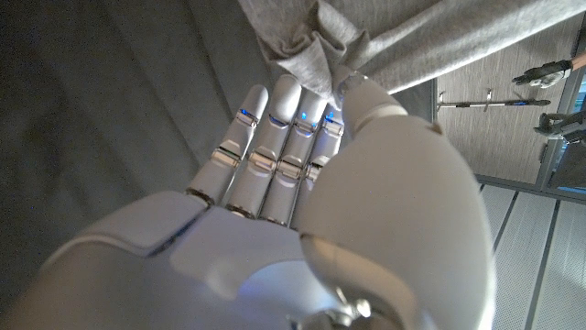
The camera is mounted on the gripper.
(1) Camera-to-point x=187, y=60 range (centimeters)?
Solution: 31.8 cm
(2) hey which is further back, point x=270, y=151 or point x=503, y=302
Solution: point x=503, y=302
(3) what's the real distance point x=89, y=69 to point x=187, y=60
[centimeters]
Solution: 11.9 cm
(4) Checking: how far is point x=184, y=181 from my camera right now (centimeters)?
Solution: 34.5 cm
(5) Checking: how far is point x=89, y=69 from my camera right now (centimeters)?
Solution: 25.6 cm
